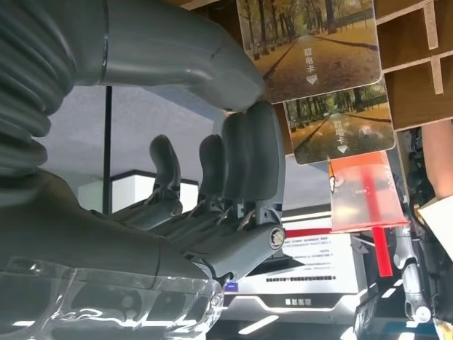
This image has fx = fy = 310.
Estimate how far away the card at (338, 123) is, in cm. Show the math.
Real size ≈ 5.3 cm
Edges: (289, 134), (389, 113)
Size in pixels = √((389 - 289)² + (134 - 113)²) = 102 px
Depth = focal length × real size / size in pixels = 310 × 5.3 / 102 = 16.1 cm
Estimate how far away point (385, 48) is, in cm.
13.6
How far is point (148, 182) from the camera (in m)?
2.988
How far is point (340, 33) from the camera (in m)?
0.122
